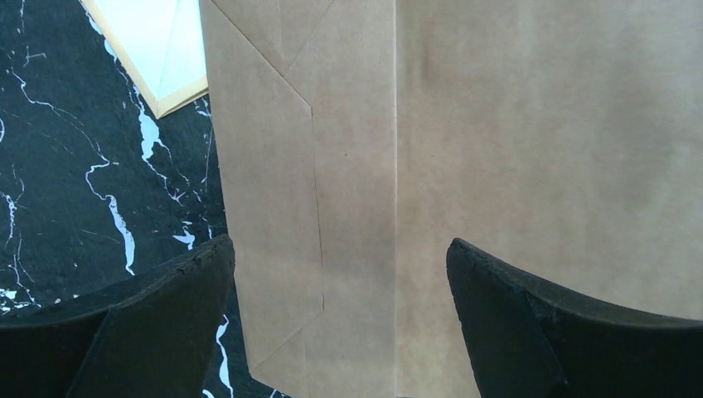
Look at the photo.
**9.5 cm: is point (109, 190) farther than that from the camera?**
Yes.

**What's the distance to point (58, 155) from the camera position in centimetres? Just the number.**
21.9

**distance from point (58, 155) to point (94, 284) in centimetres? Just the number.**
8.6

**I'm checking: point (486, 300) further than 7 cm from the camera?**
Yes.

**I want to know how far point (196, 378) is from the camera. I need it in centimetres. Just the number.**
11.3

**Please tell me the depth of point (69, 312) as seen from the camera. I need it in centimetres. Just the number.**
7.2

